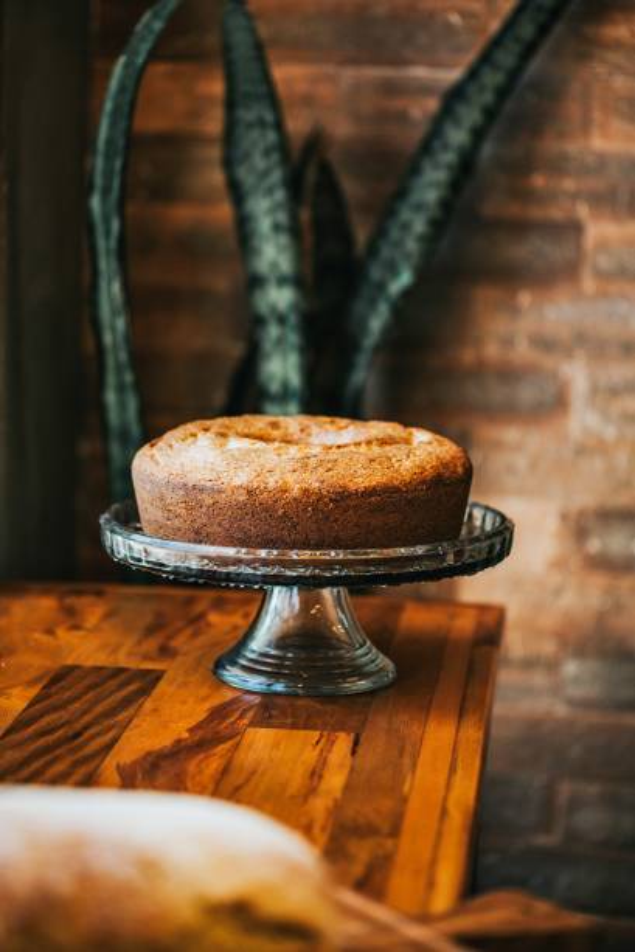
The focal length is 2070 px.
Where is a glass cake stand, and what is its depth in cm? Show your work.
Location: (308, 595)
Opposite edges: (112, 558), (506, 555)
Span in the image = √((506 − 112)² + (558 − 555)²) = 394 px
Actual span ≈ 27.7 cm
Distance from the camera = focal length × actual span ÷ span in the image = 2070 × 27.7 ÷ 394 = 145.5 cm
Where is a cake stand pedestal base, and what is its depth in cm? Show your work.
Location: (305, 646)
Opposite edges: (221, 656), (392, 662)
Span in the image = √((392 − 221)² + (662 − 656)²) = 171 px
Actual span ≈ 12.2 cm
Distance from the camera = focal length × actual span ÷ span in the image = 2070 × 12.2 ÷ 171 = 147.7 cm
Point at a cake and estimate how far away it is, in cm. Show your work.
Location: (300, 483)
Opposite edges: (132, 477), (468, 486)
Span in the image = √((468 − 132)² + (486 − 477)²) = 336 px
Actual span ≈ 22.8 cm
Distance from the camera = focal length × actual span ÷ span in the image = 2070 × 22.8 ÷ 336 = 140.5 cm
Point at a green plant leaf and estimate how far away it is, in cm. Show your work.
Location: (329, 281)
Opposite edges: (323, 151), (326, 409)
Span in the image = √((326 − 323)² + (409 − 151)²) = 258 px
Actual span ≈ 23.5 cm
Distance from the camera = focal length × actual span ÷ span in the image = 2070 × 23.5 ÷ 258 = 188.5 cm
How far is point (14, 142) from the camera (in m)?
1.78
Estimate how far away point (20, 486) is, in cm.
185.6
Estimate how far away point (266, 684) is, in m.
1.45
